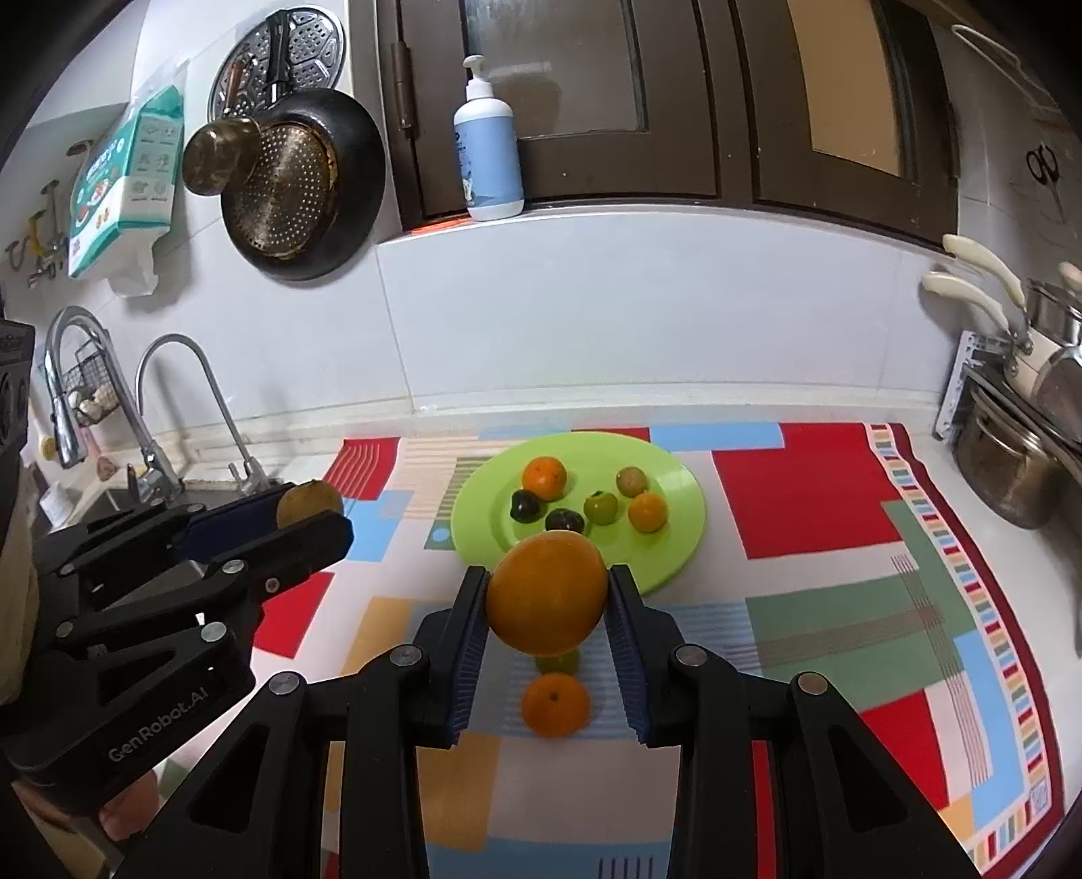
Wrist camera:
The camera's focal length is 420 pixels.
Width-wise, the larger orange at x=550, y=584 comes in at 0.031 m.
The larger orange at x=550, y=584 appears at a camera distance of 0.101 m.
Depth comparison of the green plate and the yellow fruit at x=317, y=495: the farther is the green plate.
